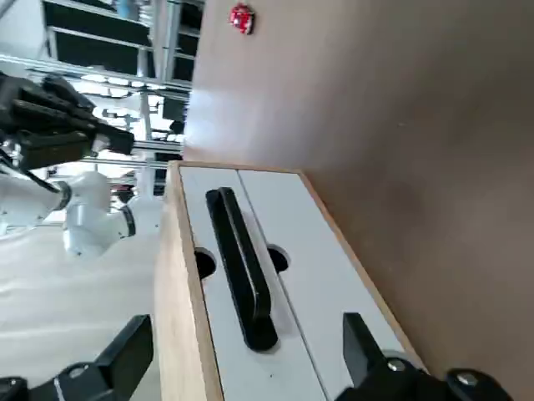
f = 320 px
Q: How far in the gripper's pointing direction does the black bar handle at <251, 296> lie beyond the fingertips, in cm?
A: 13.1 cm
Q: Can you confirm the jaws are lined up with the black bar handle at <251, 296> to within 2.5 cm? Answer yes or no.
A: no
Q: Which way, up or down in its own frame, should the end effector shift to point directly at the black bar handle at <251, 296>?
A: down
